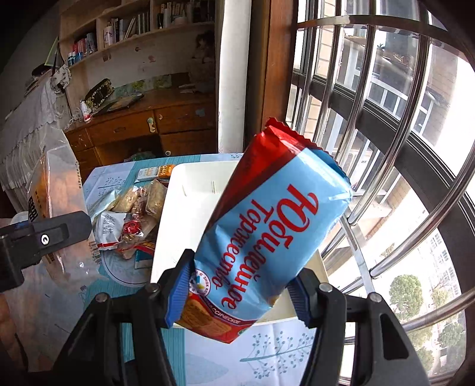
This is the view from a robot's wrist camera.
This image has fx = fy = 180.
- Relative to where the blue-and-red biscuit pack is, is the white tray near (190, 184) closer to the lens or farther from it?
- Farther
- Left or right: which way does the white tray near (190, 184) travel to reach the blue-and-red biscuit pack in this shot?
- Right
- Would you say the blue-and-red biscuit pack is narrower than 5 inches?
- Yes
